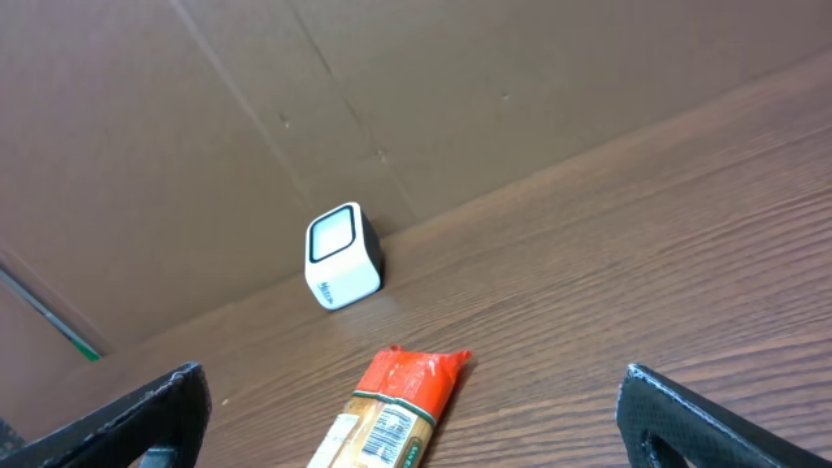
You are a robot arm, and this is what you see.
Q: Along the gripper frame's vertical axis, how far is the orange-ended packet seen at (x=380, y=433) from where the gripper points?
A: 17.9 centimetres down
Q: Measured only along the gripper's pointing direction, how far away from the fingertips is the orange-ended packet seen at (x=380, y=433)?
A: 13.7 centimetres
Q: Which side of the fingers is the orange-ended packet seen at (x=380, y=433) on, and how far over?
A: 2.3 centimetres left
